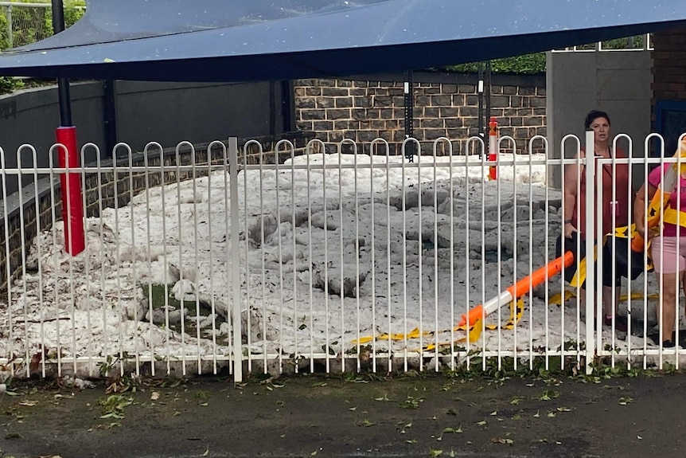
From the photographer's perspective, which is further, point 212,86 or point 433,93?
point 433,93

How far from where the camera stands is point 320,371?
672 centimetres

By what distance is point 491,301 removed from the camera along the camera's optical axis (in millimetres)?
6957

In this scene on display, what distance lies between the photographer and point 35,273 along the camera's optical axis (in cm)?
942

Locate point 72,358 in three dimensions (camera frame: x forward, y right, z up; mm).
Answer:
(6609, -1722, -824)

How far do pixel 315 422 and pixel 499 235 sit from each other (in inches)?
64.9

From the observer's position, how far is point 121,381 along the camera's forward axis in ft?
21.5

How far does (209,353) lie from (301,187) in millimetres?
7944

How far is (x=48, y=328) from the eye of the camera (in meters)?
7.32

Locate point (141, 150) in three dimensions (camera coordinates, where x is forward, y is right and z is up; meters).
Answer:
(14.77, -2.86, 1.12)

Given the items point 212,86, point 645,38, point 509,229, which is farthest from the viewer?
point 212,86

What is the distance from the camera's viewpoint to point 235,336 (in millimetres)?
6523

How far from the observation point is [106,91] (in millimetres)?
13859

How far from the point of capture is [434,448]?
5.38 meters

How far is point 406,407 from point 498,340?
981 millimetres

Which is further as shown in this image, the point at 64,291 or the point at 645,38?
the point at 645,38

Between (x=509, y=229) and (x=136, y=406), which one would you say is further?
(x=509, y=229)

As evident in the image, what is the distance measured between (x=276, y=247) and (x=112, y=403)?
3908 millimetres

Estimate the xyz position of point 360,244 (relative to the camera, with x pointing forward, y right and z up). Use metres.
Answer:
(10.20, 0.18, -0.16)

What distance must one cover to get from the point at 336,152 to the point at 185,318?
11447mm

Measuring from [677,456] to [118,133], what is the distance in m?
10.4

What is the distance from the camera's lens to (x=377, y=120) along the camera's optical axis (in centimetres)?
2023

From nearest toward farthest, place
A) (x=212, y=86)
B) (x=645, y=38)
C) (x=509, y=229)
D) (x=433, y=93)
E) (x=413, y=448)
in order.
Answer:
(x=413, y=448)
(x=509, y=229)
(x=645, y=38)
(x=212, y=86)
(x=433, y=93)
